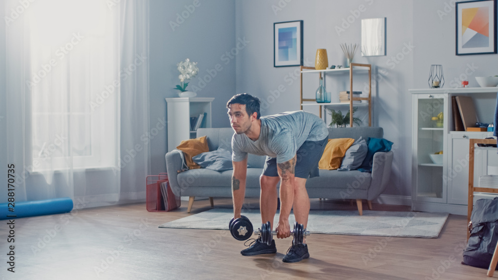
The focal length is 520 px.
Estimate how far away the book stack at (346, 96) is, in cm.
553.9
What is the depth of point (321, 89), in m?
5.695
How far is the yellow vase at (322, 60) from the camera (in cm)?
572.3
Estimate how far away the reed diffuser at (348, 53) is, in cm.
570.3
